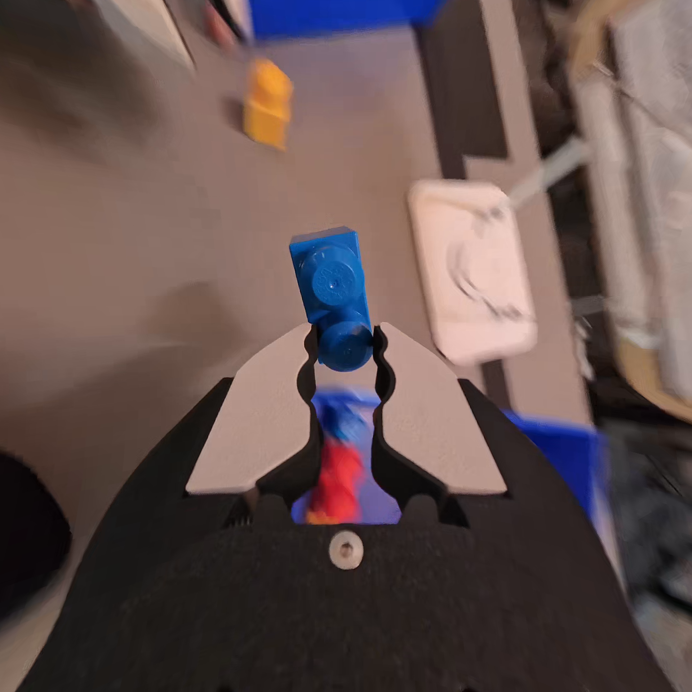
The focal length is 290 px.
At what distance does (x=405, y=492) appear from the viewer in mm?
71

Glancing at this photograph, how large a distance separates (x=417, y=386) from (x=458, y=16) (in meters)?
0.589

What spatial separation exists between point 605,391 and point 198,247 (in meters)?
2.057

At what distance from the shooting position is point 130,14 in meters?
0.138

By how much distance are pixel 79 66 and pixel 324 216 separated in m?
0.233

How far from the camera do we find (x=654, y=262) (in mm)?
208

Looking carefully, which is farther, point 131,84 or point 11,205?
point 131,84

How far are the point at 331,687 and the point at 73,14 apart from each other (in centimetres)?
44.8

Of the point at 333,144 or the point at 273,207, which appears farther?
the point at 333,144

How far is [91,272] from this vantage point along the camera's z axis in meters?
0.237

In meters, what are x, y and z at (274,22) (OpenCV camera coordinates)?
(-0.072, -0.325, 0.291)

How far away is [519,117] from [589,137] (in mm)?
297

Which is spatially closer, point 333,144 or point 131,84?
point 131,84

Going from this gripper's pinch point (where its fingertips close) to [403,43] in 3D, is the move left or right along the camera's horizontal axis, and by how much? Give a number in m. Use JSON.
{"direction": "right", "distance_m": 0.074}

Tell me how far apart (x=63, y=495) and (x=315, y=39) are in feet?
1.650

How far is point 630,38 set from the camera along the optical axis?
0.207 meters

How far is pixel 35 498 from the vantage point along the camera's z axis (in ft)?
0.680

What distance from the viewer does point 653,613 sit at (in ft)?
5.281

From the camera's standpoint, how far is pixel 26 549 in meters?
0.198

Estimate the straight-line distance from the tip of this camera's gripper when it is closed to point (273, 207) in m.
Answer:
0.213

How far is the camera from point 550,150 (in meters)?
1.574

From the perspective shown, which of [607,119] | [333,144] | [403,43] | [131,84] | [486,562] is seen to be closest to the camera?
[486,562]

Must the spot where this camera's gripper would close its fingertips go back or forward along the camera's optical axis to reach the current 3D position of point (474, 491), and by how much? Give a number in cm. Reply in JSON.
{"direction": "back", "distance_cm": 8.2}

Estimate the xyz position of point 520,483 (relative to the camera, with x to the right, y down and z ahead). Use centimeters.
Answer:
(3.8, 3.0, 6.4)

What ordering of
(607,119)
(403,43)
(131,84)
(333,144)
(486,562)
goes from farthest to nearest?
(403,43)
(333,144)
(131,84)
(607,119)
(486,562)

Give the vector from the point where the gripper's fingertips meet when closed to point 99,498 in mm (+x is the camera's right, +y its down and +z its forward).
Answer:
(-194, 129, 84)

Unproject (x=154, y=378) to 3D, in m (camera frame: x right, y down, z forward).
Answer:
(-0.163, 0.028, 0.247)
